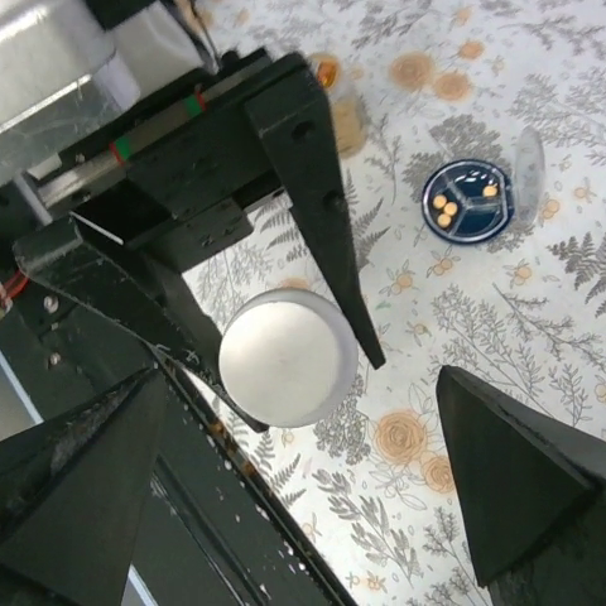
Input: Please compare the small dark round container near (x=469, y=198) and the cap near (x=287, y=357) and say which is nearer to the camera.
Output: cap
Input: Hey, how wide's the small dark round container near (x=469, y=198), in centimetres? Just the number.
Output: 7.2
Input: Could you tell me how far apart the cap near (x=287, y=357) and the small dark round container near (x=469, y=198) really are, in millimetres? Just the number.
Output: 326
